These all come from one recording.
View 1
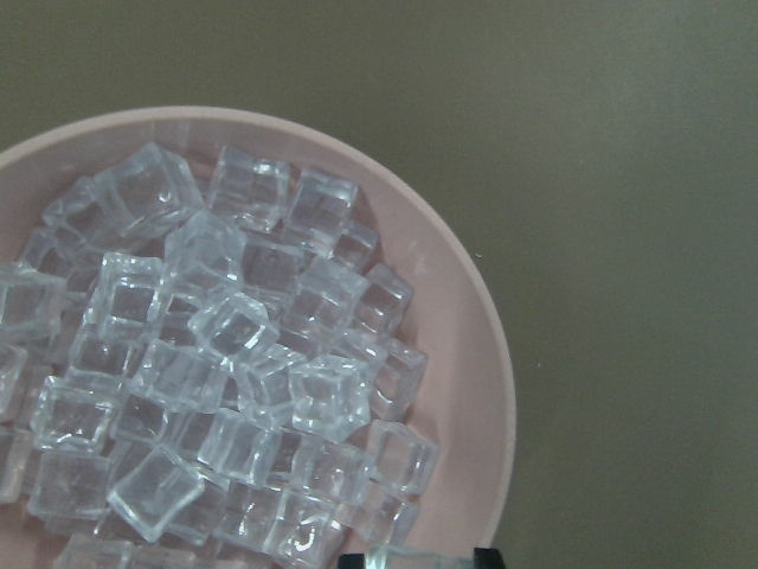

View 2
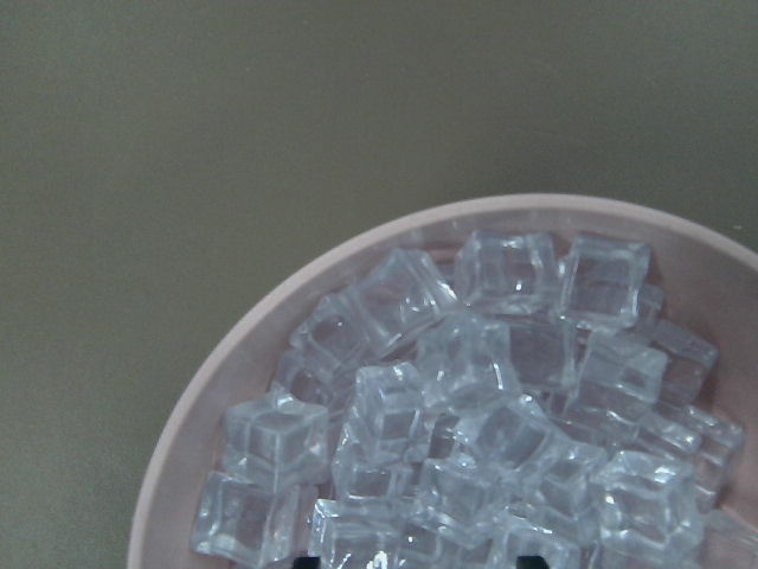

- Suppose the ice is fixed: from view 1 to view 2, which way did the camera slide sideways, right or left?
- Left.
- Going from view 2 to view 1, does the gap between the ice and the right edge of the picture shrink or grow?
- Grow.
